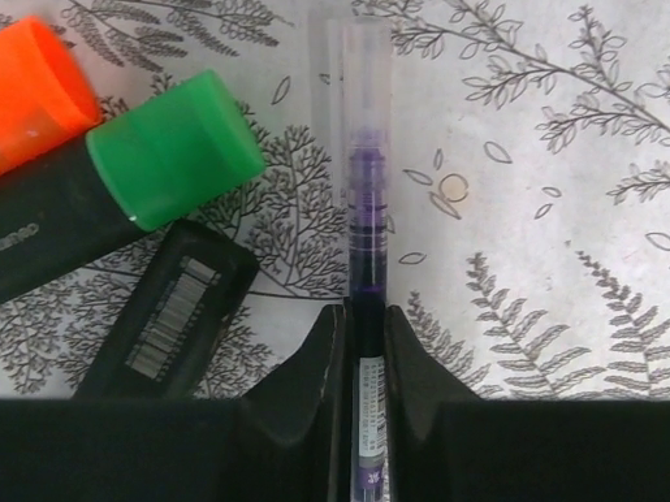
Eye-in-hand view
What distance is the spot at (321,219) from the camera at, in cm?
roughly 14.6 centimeters
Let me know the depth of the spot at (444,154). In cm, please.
roughly 14.0 centimeters
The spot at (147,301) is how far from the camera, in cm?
roughly 14.0 centimeters
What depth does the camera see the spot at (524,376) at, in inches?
roughly 6.1 inches
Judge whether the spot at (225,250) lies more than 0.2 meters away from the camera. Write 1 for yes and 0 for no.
0
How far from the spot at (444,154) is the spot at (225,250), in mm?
roughly 59 millimeters
